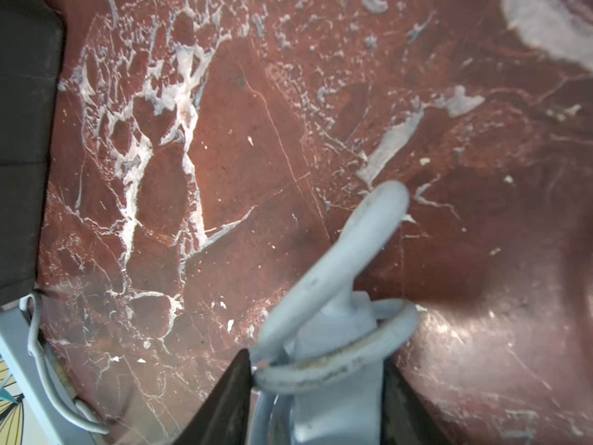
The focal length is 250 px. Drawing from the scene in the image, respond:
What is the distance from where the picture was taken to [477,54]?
0.080 metres

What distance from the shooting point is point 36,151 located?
0.222 m

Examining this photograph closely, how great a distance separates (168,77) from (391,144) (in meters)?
0.132

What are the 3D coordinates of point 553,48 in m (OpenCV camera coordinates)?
(0.079, -0.049, 0.071)

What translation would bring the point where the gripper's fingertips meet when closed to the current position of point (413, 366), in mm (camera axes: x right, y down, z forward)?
(51, 15, 22)

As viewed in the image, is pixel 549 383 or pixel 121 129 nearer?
pixel 549 383

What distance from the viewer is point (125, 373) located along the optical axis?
0.280m

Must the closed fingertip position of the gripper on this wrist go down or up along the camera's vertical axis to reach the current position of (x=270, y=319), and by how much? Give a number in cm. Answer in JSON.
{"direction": "up", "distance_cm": 2.0}

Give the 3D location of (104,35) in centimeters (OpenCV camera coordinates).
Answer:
(-12.3, -11.2, 16.5)

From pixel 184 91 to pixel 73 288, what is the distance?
0.881 ft

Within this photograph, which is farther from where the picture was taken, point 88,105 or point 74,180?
point 74,180

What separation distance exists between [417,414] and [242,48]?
0.148 meters

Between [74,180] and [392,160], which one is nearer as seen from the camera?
[392,160]

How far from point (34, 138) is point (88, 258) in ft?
0.345

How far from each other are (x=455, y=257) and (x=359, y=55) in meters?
0.085

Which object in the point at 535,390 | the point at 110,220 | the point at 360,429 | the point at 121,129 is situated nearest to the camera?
the point at 360,429

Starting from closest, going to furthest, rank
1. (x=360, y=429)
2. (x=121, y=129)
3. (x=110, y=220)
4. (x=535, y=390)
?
(x=360, y=429) < (x=535, y=390) < (x=121, y=129) < (x=110, y=220)

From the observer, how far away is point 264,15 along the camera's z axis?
11.1 centimetres

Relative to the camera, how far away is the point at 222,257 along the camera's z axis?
0.163 meters

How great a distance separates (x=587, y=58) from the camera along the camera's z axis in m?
0.068

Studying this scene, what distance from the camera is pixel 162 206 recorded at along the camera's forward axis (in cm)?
18.0

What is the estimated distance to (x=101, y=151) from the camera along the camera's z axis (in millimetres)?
199

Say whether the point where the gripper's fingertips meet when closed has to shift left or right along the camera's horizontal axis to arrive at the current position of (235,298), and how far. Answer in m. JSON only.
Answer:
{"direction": "left", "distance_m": 0.046}

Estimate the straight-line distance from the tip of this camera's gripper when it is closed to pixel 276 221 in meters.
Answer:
0.066

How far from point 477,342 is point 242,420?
0.096 metres

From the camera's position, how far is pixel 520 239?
8.6cm

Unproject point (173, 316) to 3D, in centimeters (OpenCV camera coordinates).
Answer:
(-9.8, 7.1, 20.8)
